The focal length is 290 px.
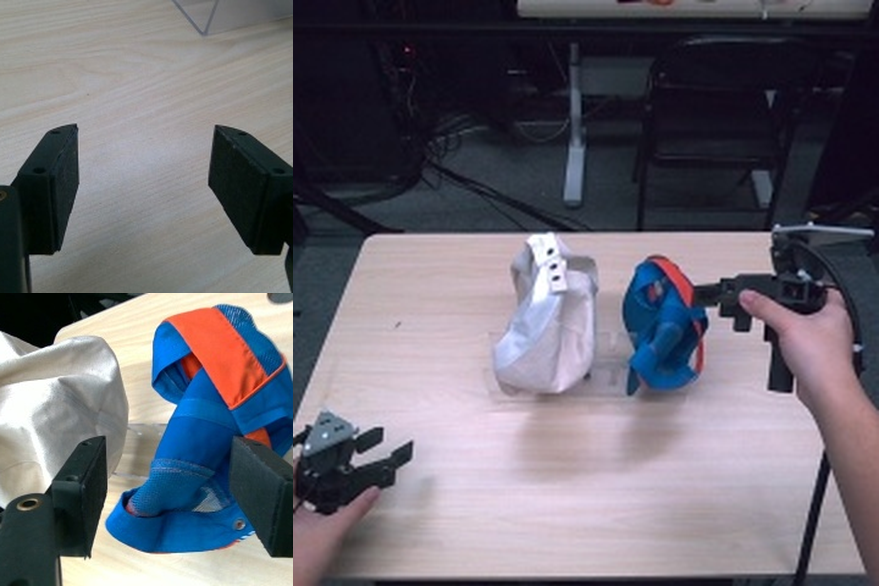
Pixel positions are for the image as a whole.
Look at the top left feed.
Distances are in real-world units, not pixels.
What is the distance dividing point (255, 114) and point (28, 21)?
16.8 centimetres

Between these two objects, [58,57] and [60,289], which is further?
[58,57]

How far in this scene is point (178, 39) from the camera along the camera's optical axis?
21.6cm

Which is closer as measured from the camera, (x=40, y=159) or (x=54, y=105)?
(x=40, y=159)

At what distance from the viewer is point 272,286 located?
0.433ft

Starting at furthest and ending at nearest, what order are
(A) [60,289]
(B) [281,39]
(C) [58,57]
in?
(B) [281,39] > (C) [58,57] > (A) [60,289]

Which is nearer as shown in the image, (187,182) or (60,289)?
(60,289)

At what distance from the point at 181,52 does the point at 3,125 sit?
13.0 cm

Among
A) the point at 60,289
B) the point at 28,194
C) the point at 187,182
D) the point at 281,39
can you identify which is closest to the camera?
the point at 28,194

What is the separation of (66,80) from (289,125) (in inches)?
5.64

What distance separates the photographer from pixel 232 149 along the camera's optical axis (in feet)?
0.312

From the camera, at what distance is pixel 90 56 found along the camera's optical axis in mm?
192

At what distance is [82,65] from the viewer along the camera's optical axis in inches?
7.32

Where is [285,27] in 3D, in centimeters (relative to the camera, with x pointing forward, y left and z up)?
(24.7, -11.5, 9.9)

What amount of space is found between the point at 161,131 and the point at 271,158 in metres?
0.088

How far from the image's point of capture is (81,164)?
14.8 centimetres

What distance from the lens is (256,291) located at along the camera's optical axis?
0.130 meters

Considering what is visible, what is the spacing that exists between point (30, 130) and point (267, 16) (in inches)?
8.13

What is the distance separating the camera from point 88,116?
0.166 meters

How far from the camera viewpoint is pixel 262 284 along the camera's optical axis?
0.433 feet

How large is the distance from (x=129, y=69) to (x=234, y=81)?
0.072 metres

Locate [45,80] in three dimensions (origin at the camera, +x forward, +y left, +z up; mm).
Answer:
(175, 63, 41)

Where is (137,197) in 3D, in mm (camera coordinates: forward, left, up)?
(144, 5, -26)
